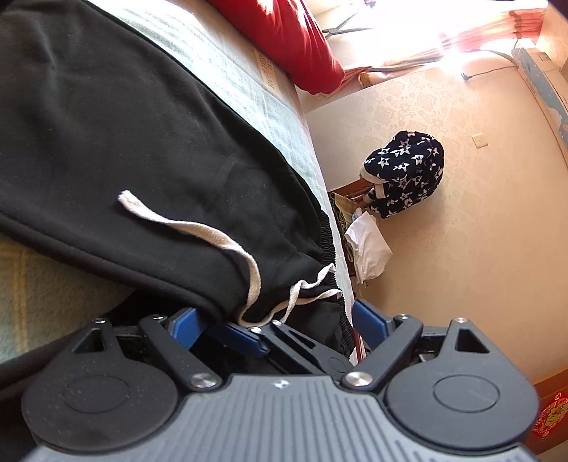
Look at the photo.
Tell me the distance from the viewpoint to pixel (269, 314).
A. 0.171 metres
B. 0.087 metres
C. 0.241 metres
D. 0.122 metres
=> C
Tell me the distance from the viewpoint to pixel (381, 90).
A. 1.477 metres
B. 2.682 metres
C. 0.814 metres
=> A
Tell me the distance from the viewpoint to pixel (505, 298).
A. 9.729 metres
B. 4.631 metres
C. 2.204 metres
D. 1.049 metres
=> D
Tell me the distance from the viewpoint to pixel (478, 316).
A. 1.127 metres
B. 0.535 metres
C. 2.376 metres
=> A
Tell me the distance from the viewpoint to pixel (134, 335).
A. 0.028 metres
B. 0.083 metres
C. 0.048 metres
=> B
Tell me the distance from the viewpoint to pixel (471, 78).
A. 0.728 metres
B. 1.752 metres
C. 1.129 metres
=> C
